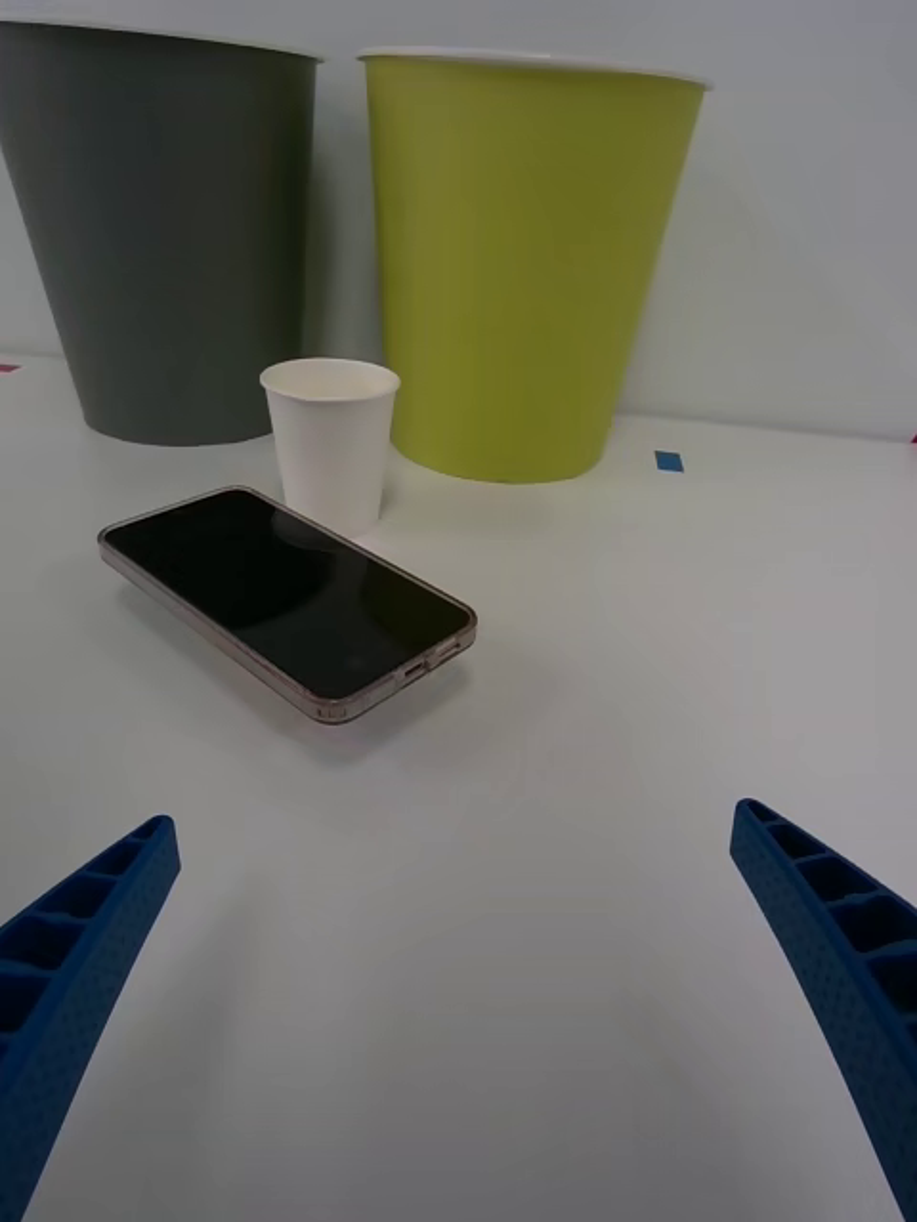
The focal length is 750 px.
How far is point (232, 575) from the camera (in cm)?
30.6
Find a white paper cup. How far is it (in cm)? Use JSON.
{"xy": [333, 434], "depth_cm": 37.2}
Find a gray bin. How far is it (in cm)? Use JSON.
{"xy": [167, 222], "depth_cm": 42.9}
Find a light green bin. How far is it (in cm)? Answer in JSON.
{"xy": [516, 243], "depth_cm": 40.7}
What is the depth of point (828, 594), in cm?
40.4
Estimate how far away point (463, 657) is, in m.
0.333
